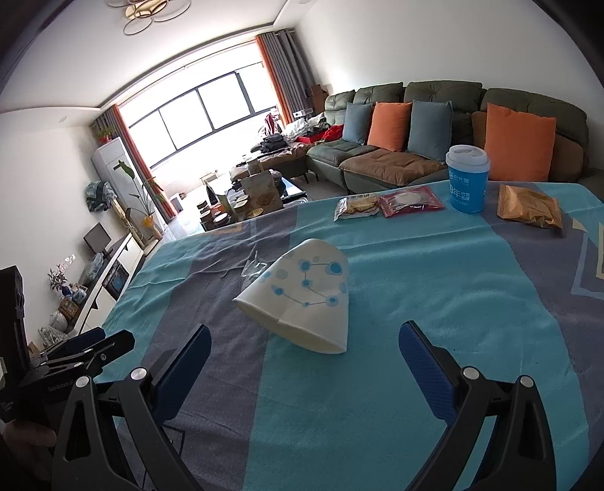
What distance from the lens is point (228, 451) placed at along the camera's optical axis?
4.76 inches

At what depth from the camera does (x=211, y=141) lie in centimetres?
431.1

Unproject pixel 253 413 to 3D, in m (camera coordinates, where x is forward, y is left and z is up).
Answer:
(0.145, 0.038, -0.114)

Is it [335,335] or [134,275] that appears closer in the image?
[335,335]

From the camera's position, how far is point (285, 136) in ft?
9.091

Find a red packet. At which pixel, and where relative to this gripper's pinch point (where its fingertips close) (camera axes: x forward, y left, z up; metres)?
(412, 200), offset (0.156, -0.146, 0.119)

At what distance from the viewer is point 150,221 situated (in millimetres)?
2818

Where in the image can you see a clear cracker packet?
(357, 207)

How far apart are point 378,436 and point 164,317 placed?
281 mm

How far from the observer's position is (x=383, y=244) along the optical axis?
24.7 cm

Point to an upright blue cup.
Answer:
(467, 178)

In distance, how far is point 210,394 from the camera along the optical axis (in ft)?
0.541

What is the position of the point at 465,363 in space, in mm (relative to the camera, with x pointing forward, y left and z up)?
(123, -114, -72)

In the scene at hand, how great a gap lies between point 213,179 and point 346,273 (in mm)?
5173

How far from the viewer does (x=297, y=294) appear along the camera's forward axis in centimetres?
17.2

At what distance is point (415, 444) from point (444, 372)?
0.264 ft

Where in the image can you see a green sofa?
(446, 98)

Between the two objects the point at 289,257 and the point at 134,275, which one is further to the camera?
the point at 134,275

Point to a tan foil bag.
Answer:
(529,206)

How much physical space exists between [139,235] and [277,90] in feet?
10.017

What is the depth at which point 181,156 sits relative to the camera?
4221mm

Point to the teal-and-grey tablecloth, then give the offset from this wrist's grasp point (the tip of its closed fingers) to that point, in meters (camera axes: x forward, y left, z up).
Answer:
(434,302), offset (0.042, -0.108, 0.002)
